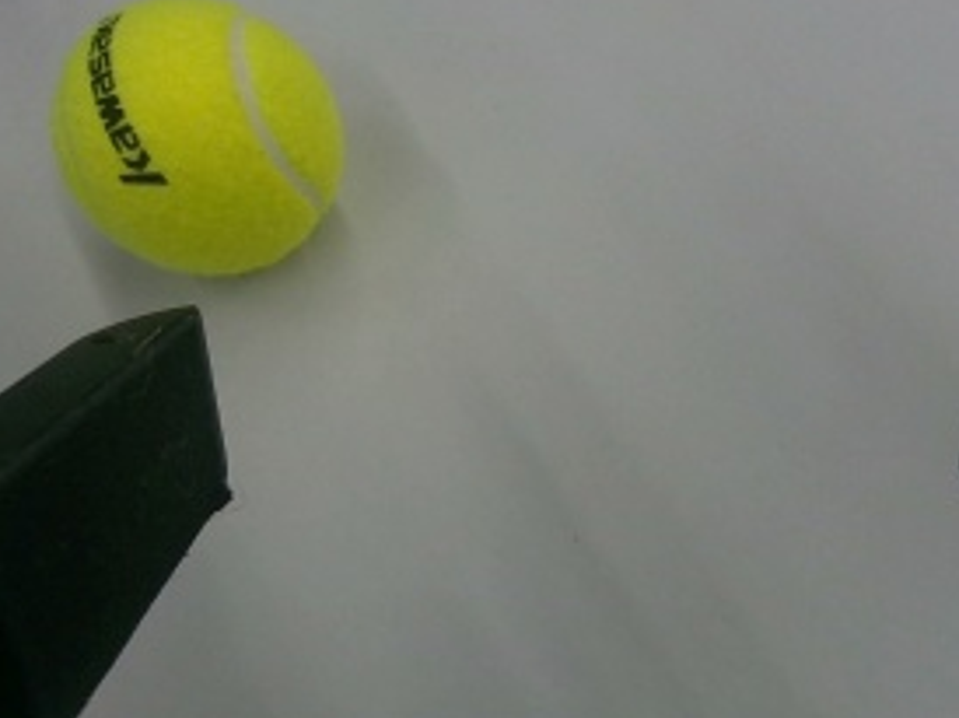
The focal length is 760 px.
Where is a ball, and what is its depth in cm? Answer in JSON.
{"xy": [197, 131], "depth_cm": 16.5}
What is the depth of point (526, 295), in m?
0.217
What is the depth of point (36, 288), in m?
0.208
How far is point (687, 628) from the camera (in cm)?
18.2
